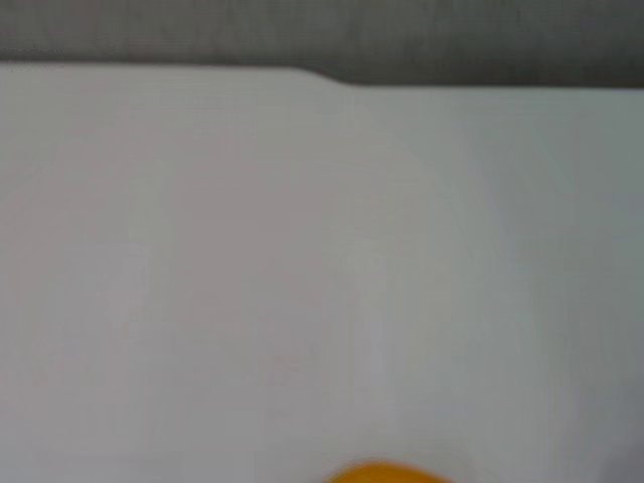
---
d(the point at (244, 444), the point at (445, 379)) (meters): 0.109
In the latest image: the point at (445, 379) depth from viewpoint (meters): 0.324
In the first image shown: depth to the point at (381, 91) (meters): 0.493
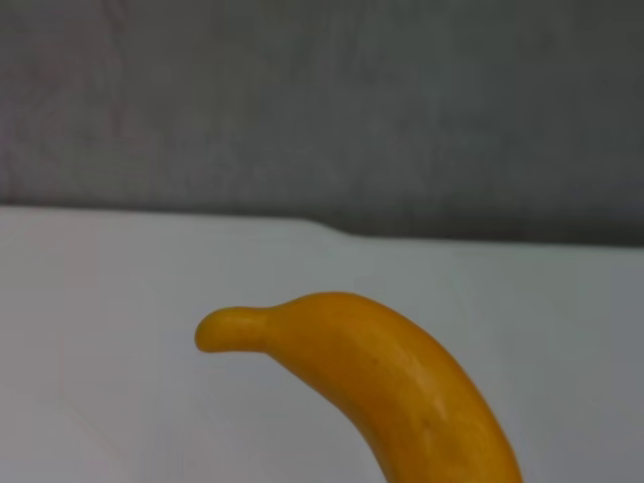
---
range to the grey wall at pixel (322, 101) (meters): 0.471
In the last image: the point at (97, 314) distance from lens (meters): 0.416
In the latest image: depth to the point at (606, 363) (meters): 0.434
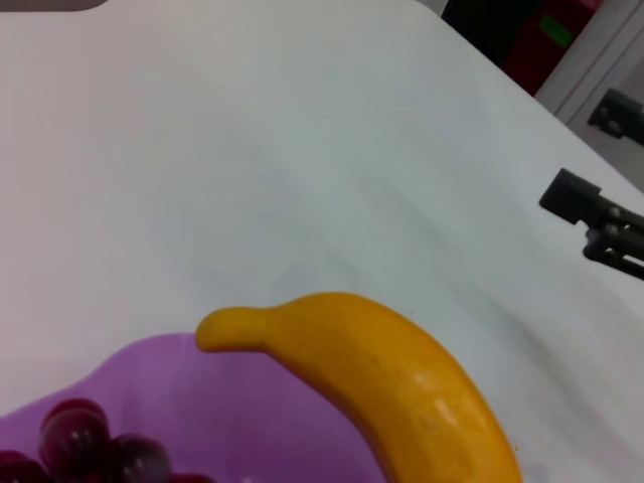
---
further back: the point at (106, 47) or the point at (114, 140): point at (106, 47)
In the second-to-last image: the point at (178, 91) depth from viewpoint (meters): 0.456
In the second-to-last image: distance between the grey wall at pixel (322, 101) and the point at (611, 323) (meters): 0.277
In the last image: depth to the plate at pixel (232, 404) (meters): 0.272
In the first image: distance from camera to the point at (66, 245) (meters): 0.366
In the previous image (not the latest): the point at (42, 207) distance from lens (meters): 0.505
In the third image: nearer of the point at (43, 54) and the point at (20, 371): point at (20, 371)
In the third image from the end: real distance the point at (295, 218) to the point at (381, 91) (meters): 0.160
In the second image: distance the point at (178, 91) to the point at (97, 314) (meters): 0.172
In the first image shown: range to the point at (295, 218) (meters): 0.393
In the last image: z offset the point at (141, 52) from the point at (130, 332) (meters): 0.145
